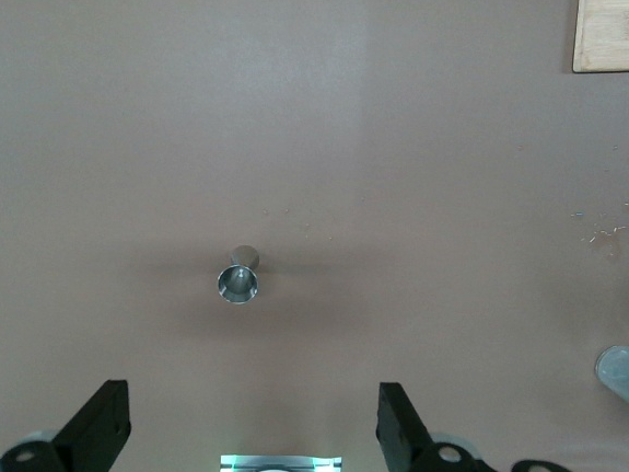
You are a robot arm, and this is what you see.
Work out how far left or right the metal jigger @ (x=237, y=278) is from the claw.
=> 1.8 in to the left
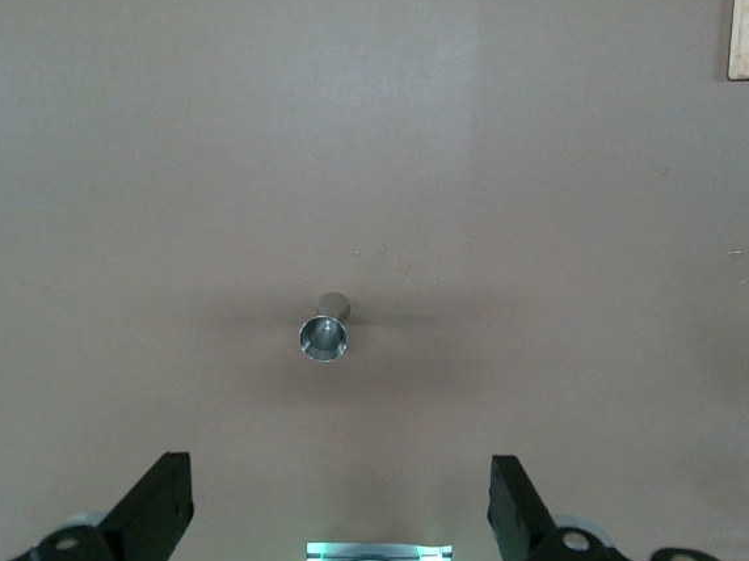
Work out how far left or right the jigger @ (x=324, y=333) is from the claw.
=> 1.7 in to the left
